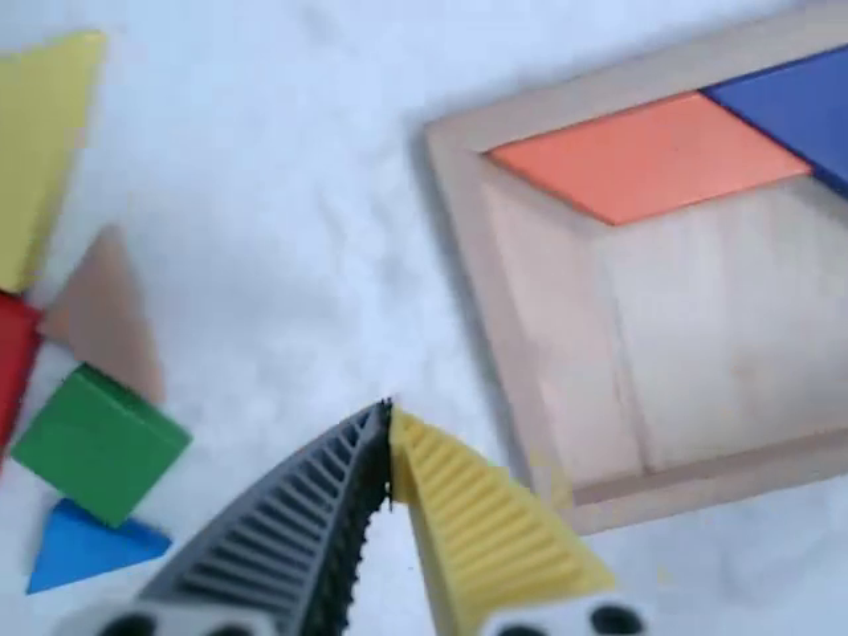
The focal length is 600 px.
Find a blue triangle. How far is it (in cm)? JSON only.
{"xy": [81, 549], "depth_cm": 17.8}
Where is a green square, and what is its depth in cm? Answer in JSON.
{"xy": [98, 443], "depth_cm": 16.5}
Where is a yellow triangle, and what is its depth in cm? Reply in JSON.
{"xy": [45, 80], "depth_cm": 13.8}
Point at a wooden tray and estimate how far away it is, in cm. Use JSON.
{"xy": [669, 347], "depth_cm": 16.7}
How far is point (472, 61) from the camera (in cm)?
14.5
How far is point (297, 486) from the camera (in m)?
0.100
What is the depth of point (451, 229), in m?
0.157
